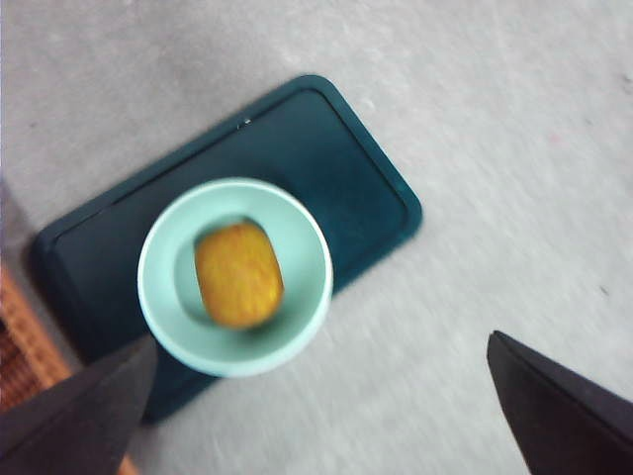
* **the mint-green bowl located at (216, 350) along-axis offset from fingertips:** 141 mm
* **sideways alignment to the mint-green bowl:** Left by 71 mm
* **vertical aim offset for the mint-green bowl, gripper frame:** Down by 99 mm
